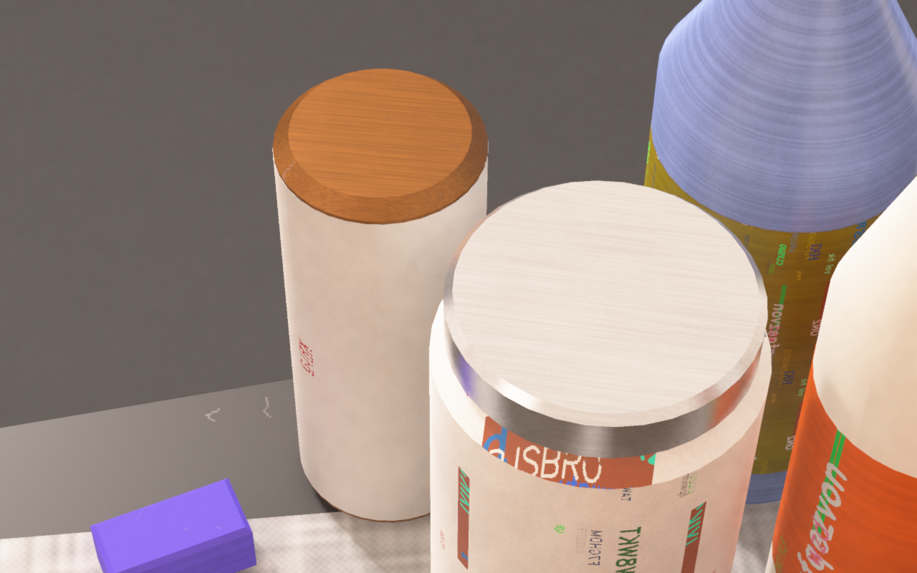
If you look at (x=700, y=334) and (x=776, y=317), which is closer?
(x=700, y=334)

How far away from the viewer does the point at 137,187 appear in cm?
150.5

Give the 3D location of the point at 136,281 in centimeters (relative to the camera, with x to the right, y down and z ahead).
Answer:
(-23.4, -0.3, 144.2)

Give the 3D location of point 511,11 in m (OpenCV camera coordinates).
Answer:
(0.043, -0.227, 1.639)

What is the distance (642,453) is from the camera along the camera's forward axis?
42.1 cm

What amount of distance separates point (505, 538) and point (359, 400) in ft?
0.29

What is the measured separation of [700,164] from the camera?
19.15 inches

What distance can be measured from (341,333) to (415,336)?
19 millimetres

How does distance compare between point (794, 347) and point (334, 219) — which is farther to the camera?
point (794, 347)

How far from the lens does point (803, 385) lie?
0.54 m

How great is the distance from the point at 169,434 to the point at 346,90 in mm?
146

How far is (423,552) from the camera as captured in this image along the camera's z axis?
565mm

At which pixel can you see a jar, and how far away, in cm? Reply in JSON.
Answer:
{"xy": [595, 387], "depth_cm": 41.8}

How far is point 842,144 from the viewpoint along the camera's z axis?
472mm

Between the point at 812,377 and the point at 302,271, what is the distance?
0.13m

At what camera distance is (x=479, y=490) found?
1.459 ft

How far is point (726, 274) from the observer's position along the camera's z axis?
17.26 inches
